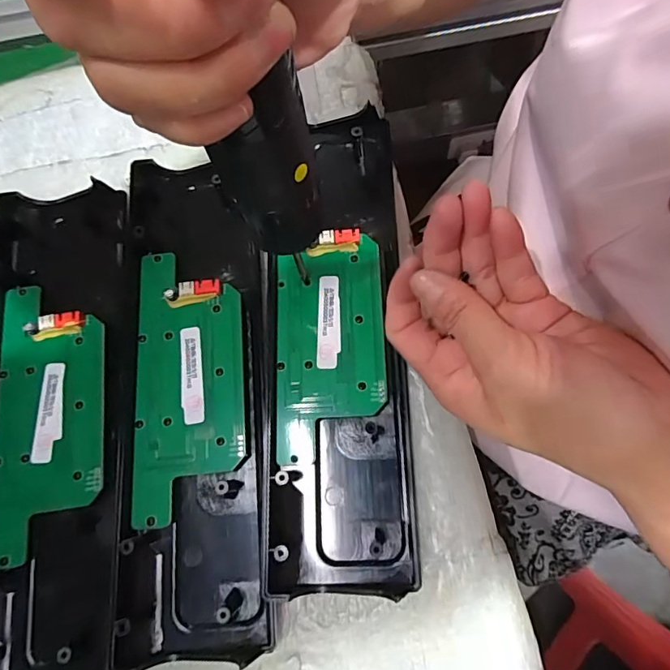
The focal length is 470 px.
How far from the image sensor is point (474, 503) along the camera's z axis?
22.6cm

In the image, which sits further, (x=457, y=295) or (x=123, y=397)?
(x=123, y=397)

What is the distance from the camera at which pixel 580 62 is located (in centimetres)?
15.5

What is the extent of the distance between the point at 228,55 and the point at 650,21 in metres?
0.120

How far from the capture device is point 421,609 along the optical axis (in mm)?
216

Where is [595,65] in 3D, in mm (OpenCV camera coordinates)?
(83, -86, 148)

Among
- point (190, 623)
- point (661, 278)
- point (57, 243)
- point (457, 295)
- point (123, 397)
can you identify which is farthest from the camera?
point (57, 243)

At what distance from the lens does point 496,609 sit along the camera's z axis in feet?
0.701

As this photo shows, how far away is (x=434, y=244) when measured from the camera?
0.197 meters

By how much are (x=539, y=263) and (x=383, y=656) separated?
0.201 m

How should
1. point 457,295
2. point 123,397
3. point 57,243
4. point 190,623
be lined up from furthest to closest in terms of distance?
1. point 57,243
2. point 123,397
3. point 190,623
4. point 457,295

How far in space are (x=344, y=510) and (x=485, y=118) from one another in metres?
0.998

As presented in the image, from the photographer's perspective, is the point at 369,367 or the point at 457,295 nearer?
the point at 457,295

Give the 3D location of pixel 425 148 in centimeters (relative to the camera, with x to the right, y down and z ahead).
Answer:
(20.1, -41.5, 103.6)

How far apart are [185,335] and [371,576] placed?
0.147 meters

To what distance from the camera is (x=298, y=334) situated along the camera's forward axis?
243mm

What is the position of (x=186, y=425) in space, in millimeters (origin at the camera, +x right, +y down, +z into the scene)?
(-72, 44, 234)

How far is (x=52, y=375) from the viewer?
24.5 cm

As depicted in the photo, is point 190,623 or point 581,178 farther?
point 190,623

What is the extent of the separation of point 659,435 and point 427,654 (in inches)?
5.34

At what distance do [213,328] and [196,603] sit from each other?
129mm

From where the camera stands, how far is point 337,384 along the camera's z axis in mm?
235

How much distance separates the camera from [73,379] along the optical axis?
24.5 cm
